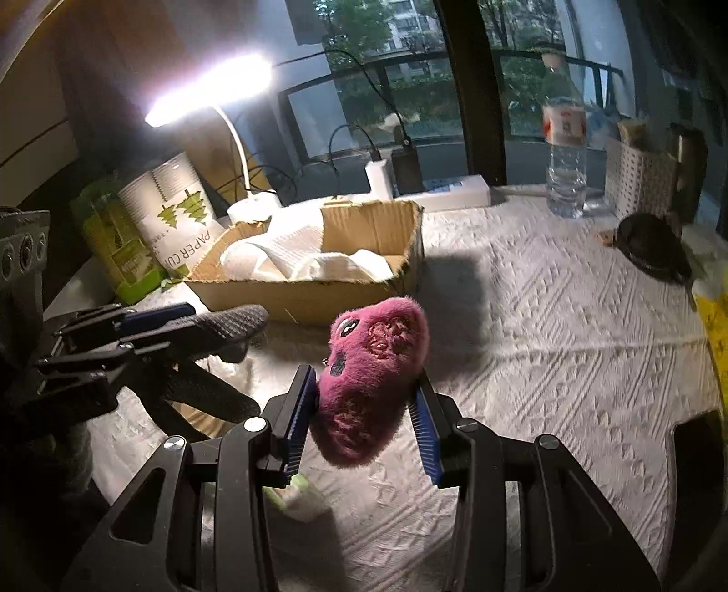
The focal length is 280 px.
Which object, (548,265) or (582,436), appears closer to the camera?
(582,436)

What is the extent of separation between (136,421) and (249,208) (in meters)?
0.363

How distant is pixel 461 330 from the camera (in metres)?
0.224

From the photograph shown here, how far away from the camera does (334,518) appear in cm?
13.7

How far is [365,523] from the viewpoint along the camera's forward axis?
5.17 inches

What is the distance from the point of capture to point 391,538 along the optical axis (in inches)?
4.74

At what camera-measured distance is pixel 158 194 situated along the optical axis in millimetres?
365

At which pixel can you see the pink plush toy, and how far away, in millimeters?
(371, 382), 100 millimeters

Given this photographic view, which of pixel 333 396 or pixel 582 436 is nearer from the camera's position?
pixel 333 396

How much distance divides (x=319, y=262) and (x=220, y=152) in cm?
47.4

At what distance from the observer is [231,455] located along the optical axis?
6.3 cm

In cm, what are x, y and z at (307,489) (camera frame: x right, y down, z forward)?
(-2.8, 10.4, 12.5)

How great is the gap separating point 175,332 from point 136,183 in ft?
1.286

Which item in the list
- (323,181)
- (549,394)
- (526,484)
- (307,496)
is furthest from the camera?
(323,181)

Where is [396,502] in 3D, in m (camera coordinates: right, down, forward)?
(0.023, 0.126, 0.138)

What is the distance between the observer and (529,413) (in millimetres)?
154

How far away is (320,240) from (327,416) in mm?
216

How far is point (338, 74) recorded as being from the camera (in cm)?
42.4
